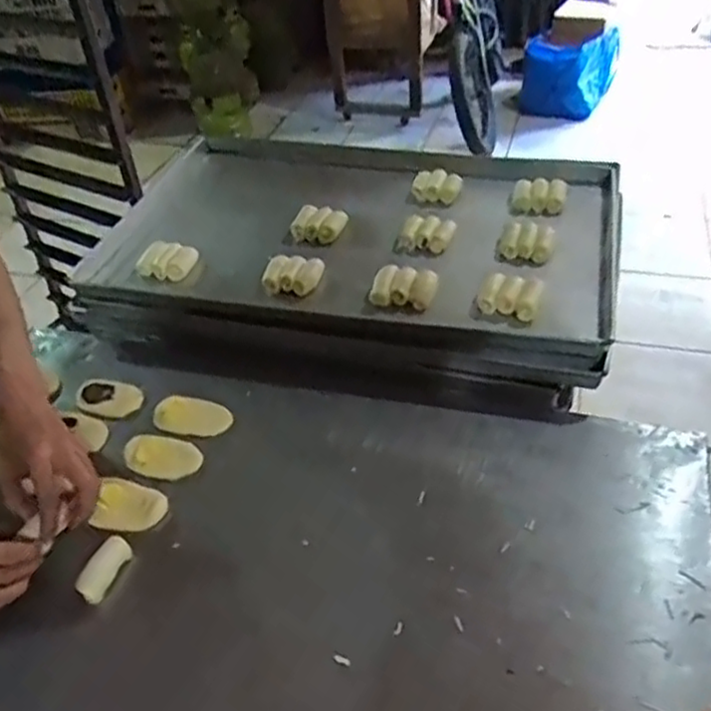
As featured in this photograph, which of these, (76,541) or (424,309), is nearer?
(76,541)

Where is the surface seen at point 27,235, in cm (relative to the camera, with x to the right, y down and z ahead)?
(-99.1, -36.2, 214.8)

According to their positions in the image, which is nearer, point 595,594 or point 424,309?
point 595,594

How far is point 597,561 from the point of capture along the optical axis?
668 millimetres

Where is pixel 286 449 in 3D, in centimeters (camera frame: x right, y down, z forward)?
(-7.7, 10.5, 79.6)

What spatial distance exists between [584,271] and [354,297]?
31.1 cm

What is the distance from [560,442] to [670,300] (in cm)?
155.7

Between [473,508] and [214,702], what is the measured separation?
0.30m

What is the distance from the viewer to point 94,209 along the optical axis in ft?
6.04

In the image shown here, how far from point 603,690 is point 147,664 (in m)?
0.39

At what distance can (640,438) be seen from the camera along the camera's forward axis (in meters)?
0.77

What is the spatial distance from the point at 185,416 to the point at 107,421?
0.10 metres

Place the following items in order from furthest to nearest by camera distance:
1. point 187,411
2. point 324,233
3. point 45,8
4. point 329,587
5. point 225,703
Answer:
1. point 45,8
2. point 324,233
3. point 187,411
4. point 329,587
5. point 225,703

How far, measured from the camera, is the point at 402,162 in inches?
44.44

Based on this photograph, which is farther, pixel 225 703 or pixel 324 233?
pixel 324 233

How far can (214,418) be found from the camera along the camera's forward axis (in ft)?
2.71

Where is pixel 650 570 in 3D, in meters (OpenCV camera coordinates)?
(0.272, 0.198, 0.656)

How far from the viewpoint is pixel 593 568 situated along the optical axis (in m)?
0.66

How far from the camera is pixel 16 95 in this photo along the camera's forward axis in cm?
176.6

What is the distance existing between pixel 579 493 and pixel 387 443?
0.670ft

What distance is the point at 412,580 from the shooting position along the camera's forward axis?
0.67m

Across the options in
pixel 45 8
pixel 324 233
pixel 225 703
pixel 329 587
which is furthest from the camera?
pixel 45 8

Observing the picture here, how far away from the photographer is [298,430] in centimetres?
81.3
